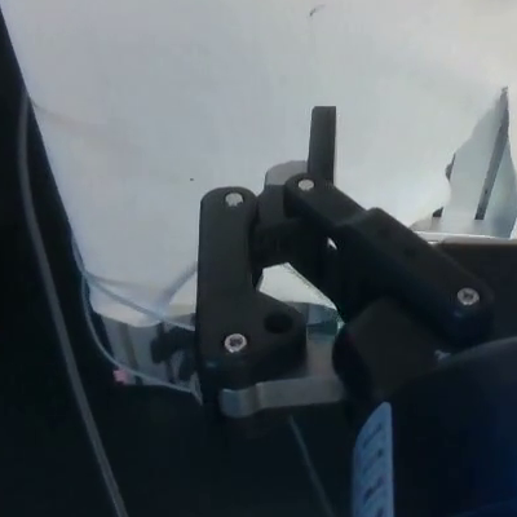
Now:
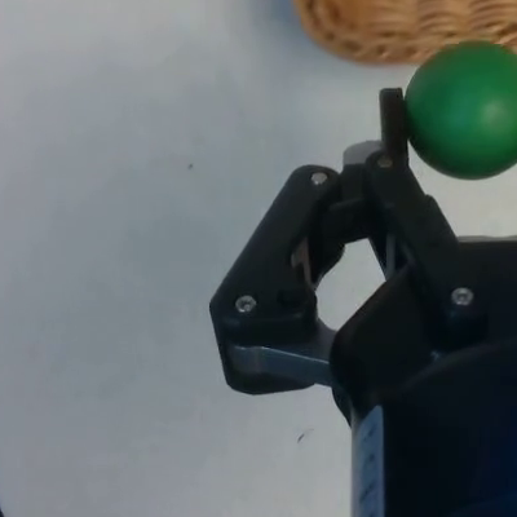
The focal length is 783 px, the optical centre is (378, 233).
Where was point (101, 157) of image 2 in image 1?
out of view
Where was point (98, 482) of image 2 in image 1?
[111, 27]
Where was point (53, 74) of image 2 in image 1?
out of view
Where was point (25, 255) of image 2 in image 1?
out of view
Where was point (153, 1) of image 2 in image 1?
out of view
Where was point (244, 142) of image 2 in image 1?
out of view
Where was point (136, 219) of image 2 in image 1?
out of view
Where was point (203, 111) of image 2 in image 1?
out of view
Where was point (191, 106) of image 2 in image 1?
out of view
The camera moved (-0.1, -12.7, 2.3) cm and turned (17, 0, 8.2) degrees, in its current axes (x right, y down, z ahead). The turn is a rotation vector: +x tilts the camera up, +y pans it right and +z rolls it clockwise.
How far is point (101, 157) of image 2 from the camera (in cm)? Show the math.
Match in image 1: out of view, so can't triangulate
Depth by eye ≈ 43.2 cm
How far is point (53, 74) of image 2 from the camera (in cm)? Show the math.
Match in image 1: out of view, so can't triangulate
Depth by eye ≈ 40.5 cm
